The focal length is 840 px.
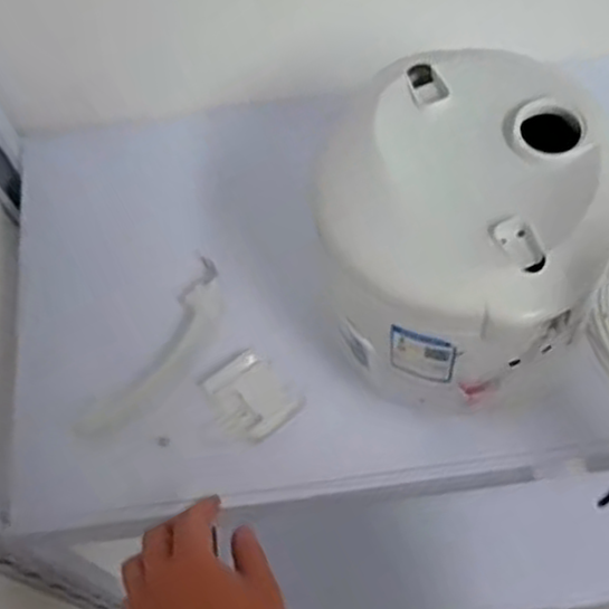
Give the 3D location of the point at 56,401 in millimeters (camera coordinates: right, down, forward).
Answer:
(-211, 87, 742)

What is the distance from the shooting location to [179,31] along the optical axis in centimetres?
101.1

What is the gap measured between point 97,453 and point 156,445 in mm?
52

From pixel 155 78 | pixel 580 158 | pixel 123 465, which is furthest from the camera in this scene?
pixel 155 78

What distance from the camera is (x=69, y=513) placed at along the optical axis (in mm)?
717

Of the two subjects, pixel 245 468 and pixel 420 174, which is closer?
pixel 420 174

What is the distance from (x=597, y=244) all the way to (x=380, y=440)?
11.60 inches

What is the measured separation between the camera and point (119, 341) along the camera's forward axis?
0.767 meters

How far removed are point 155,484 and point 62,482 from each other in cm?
7.8

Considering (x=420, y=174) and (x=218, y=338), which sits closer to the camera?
(x=420, y=174)

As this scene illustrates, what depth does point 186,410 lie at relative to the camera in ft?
2.432

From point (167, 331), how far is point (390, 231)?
0.296m

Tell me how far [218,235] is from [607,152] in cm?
37.8

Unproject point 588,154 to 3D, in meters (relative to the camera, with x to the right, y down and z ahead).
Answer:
(0.180, -0.092, 0.533)

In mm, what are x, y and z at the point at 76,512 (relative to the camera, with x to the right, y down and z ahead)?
(-191, 178, 717)

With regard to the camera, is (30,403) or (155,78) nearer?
(30,403)

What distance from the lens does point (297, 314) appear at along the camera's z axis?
0.763 m

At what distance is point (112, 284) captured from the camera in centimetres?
79.5

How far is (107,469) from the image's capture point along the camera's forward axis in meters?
0.729

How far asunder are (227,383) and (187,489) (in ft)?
0.336

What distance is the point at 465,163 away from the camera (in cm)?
55.0

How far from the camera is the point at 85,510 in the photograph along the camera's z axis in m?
0.719

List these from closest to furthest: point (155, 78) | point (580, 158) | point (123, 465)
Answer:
1. point (580, 158)
2. point (123, 465)
3. point (155, 78)
